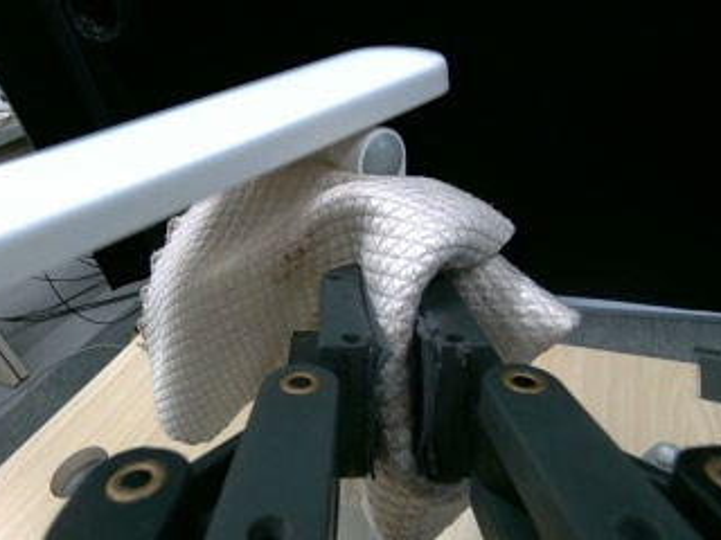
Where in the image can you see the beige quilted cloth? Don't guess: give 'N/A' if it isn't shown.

[316, 246]

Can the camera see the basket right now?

No.

